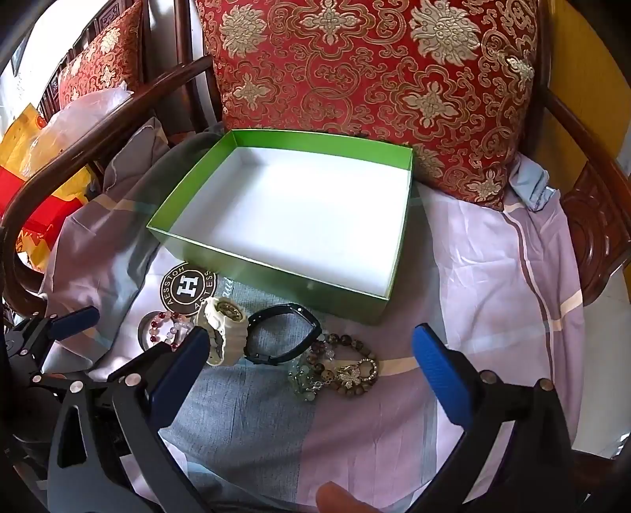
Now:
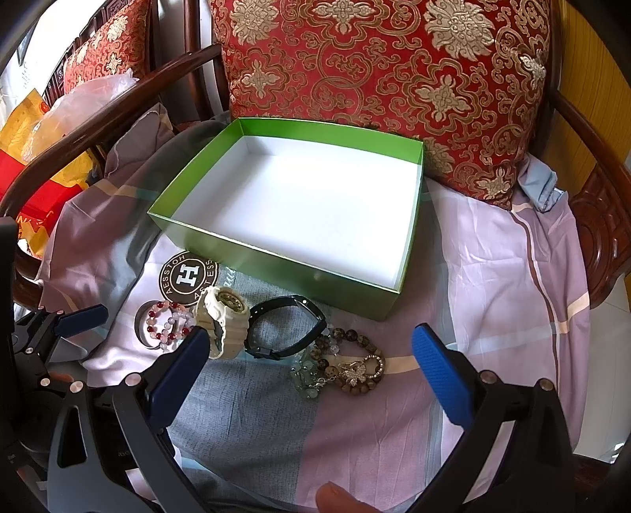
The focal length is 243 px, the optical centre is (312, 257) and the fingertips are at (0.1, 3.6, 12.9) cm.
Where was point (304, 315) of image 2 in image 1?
[300, 322]
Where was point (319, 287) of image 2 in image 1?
[313, 296]
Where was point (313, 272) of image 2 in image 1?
[306, 282]
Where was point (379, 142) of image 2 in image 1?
[369, 150]
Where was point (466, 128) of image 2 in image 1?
[454, 132]
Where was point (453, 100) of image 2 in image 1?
[440, 105]
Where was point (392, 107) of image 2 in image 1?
[381, 115]
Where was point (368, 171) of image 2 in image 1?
[359, 178]
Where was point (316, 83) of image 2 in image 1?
[305, 95]
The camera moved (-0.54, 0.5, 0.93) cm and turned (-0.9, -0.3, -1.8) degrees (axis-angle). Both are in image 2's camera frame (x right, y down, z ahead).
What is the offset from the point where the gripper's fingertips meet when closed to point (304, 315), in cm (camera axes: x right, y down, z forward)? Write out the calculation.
Same point in image 1: (300, 322)
Lens distortion: small
Corrected for the turn = (300, 322) rotated by (0.9, 0.3, 1.8) degrees = (299, 318)
Shift in x = 299 - 304 = -5 px, too small to triangulate
Depth by eye: about 22.8 cm
Right of the camera: about -0.7 cm
Down from the camera: about 5.6 cm
Offset = (right, down, depth) - fingertips = (-0.7, 5.6, 22.8) - (0.1, 3.6, 12.9) = (-0.8, 2.0, 9.9) cm
Would closing now pinch that exact spot? no
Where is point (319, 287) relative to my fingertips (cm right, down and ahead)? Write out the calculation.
Same point in image 1: (313, 296)
Lens distortion: small
Corrected for the turn = (313, 296) rotated by (0.9, 0.3, 1.8) degrees = (313, 292)
Shift in x = 313 - 319 = -6 px, too small to triangulate
Depth by eye: about 20.1 cm
Right of the camera = (x - centre x) * depth / focal length = (319 - 312) * 20.1 / 243 = 0.6 cm
Down from the camera = (y - centre y) * depth / focal length = (287 - 257) * 20.1 / 243 = 2.5 cm
Offset = (right, down, depth) - fingertips = (0.6, 2.5, 20.1) - (0.1, 3.6, 12.9) = (0.5, -1.1, 7.2) cm
Would closing now pinch that exact spot? no
